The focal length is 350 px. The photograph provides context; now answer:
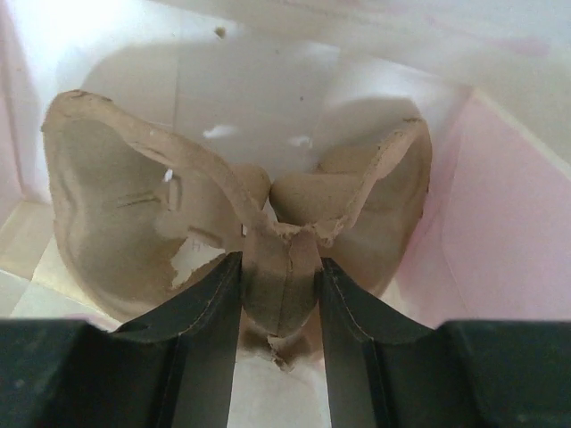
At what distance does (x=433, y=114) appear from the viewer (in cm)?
18.7

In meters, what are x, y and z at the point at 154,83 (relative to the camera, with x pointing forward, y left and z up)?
(0.174, 0.066, 0.065)

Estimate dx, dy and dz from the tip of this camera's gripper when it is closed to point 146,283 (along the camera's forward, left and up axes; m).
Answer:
(0.025, 0.068, -0.017)

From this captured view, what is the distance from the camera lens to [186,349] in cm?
6.8

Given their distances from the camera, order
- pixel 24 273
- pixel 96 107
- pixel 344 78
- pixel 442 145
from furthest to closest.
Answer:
pixel 24 273 > pixel 442 145 > pixel 344 78 > pixel 96 107

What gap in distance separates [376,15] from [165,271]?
0.16 metres

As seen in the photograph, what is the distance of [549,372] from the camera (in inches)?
1.22

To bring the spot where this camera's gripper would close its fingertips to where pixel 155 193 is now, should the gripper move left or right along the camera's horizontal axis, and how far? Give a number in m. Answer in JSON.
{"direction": "left", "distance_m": 0.061}

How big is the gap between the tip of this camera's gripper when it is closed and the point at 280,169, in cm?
6.8

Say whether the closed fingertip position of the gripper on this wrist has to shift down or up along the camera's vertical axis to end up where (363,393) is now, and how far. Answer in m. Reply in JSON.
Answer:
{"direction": "down", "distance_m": 0.018}

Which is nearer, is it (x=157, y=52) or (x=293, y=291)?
(x=293, y=291)

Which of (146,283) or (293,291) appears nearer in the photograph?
(293,291)

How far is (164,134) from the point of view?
0.12m

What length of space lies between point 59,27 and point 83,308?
19.0 centimetres

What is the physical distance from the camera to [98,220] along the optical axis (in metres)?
0.16

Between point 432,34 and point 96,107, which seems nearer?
point 96,107

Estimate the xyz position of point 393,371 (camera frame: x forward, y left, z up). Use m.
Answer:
(0.054, -0.017, -0.025)

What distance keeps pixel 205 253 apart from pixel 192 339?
0.11 meters

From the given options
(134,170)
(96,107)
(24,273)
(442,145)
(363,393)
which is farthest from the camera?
(24,273)

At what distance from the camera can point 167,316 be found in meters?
0.07

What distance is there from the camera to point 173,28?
0.529 ft

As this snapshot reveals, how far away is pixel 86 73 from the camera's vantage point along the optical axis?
6.72 inches

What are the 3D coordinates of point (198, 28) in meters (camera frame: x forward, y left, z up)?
(0.162, 0.041, 0.087)

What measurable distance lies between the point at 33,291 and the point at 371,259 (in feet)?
0.78

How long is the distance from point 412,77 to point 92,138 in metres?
0.15

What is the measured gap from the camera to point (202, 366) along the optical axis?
0.08m

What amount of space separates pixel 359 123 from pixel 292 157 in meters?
0.04
